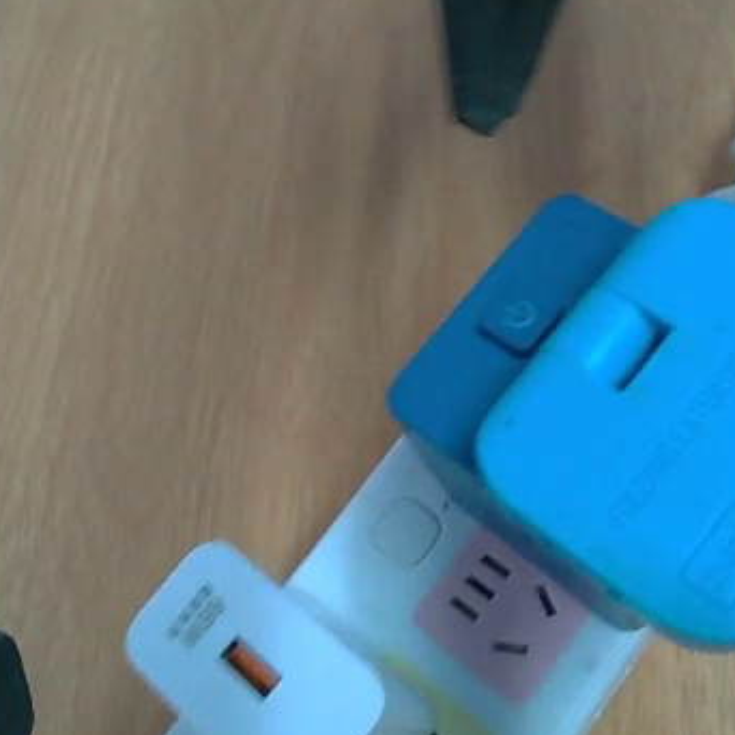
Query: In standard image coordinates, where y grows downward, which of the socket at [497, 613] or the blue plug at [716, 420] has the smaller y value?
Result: The blue plug
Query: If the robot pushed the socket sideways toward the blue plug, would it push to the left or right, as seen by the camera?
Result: Right
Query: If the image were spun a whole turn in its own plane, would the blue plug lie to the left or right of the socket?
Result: Right
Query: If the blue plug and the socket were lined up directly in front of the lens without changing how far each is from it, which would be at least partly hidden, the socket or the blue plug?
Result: The socket
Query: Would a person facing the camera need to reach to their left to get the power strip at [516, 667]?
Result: Yes
